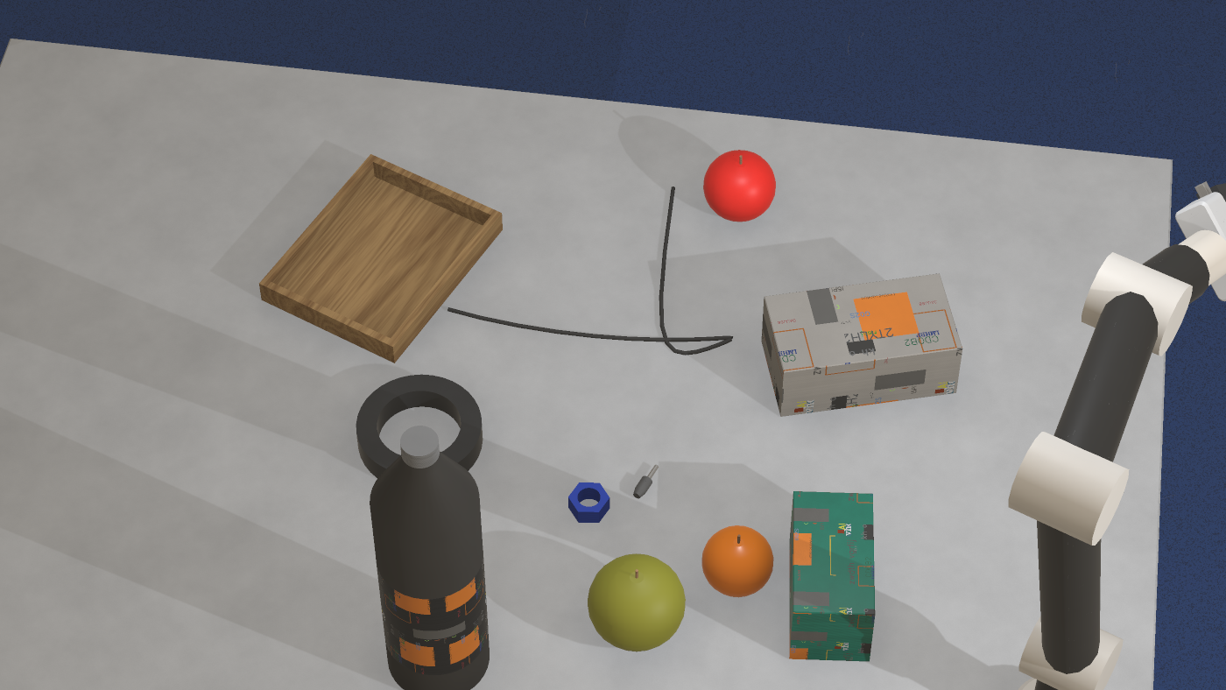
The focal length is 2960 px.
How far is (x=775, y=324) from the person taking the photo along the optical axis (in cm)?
269.5

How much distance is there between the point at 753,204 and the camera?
2.821 meters

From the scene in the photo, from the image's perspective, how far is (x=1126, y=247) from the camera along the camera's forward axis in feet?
9.317

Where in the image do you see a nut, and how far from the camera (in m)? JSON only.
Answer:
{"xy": [588, 493], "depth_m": 2.650}

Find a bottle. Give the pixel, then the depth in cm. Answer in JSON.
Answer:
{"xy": [430, 567], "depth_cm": 237.0}

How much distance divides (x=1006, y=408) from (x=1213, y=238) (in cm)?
43.9

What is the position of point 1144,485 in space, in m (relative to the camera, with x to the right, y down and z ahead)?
(0.478, 0.126, 2.665)

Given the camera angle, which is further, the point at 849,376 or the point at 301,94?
the point at 301,94

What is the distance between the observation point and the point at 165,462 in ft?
8.803

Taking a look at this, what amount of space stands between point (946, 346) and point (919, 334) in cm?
2.8

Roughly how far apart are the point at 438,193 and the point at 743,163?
0.970ft

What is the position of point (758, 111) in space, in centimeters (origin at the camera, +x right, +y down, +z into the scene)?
(18.6, -29.7, 377.7)

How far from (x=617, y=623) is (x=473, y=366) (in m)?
0.353

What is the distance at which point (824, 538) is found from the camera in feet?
8.332

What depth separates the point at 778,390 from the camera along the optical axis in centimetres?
270.2

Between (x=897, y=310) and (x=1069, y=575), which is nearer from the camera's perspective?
(x=1069, y=575)

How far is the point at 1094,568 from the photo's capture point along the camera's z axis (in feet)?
7.170

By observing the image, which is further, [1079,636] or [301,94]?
[301,94]

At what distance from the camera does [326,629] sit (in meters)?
2.571
